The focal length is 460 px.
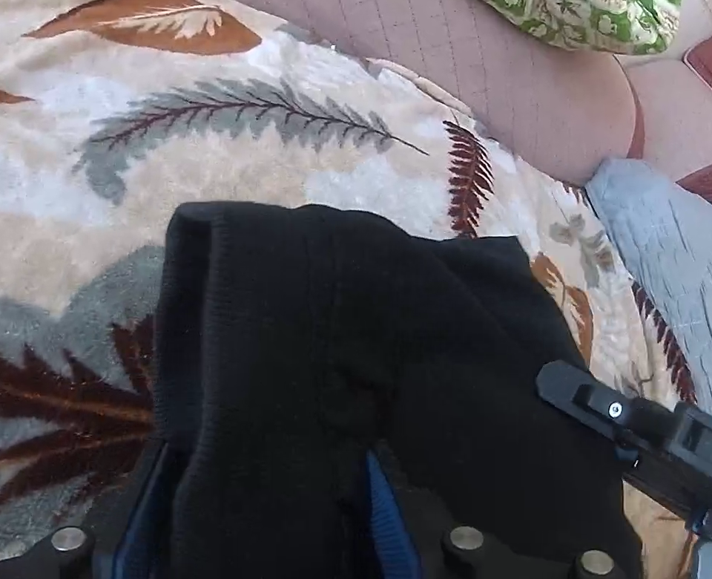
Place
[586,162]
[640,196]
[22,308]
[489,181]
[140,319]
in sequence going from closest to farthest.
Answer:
1. [22,308]
2. [140,319]
3. [489,181]
4. [640,196]
5. [586,162]

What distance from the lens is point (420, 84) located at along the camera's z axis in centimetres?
45.0

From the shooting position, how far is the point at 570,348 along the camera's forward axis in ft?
0.608

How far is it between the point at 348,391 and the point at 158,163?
0.137m

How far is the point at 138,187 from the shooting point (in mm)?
171

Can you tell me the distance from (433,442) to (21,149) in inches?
7.46

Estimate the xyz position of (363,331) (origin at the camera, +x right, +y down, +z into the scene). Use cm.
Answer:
(0.2, 1.1, 12.6)

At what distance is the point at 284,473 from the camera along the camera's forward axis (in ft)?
0.310

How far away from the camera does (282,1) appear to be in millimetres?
364

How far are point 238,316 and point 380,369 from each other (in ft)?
0.145

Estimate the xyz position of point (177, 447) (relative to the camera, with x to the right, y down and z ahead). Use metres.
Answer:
(-0.040, 0.036, 0.094)

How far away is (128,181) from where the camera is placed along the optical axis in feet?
0.557

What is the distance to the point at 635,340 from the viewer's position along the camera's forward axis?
434 millimetres

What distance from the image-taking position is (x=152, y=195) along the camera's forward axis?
17.3cm

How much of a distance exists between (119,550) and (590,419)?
0.162m

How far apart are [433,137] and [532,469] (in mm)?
302

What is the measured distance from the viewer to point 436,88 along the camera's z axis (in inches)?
18.04

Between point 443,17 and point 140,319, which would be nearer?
point 140,319

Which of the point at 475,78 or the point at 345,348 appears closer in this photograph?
the point at 345,348

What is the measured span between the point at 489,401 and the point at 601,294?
1.170 ft

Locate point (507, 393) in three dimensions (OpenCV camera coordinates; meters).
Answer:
(0.055, 0.035, 0.153)

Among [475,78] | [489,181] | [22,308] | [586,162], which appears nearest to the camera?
[22,308]

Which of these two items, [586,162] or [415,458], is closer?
[415,458]
